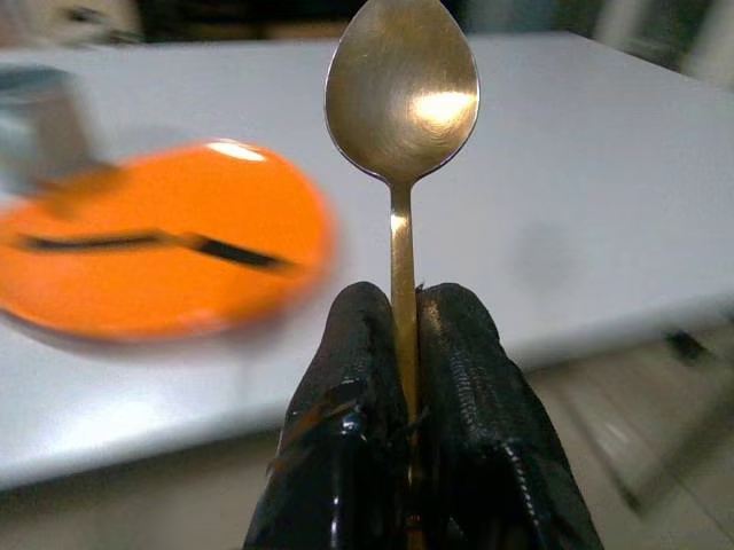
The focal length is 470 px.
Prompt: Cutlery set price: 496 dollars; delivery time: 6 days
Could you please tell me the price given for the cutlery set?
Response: 496 dollars

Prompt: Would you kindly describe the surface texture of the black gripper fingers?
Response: The black fingers have a finely ridged, fabric-like texture.

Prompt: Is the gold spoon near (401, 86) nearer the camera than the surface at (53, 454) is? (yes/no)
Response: yes

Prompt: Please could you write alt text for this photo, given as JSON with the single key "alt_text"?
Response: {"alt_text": "A black gripper holds a gold-coloured spoon upright in front of a white table with a blurry orange plate on it."}

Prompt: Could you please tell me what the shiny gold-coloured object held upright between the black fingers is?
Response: It is a spoon.

